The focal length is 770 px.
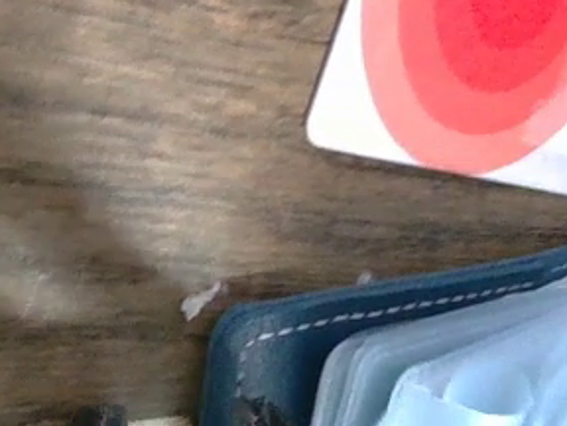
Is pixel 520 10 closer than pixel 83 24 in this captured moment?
No

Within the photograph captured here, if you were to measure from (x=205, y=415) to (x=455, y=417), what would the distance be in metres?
0.031

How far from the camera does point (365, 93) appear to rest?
97 mm

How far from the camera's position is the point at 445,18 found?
3.93 inches

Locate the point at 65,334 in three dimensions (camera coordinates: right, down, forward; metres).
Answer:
(-0.025, 0.014, 0.086)

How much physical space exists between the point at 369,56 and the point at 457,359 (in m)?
0.043

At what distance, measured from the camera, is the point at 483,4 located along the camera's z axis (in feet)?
0.337

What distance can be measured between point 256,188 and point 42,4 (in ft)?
0.115

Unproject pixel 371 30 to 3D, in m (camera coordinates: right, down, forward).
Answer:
(0.010, -0.022, 0.094)

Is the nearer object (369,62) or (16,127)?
(16,127)

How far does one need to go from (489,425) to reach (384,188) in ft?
0.106

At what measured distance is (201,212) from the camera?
9.1cm

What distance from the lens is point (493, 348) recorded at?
0.365ft

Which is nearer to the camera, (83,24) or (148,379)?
(83,24)

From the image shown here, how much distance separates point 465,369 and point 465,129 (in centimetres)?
3.2

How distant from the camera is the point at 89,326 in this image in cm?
8.8

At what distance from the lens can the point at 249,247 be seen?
0.097m

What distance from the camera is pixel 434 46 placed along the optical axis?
10.1 centimetres

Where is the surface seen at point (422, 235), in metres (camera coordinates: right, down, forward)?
(0.020, 0.003, 0.115)

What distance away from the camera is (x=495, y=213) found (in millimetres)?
123

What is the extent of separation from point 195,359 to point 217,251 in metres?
0.015
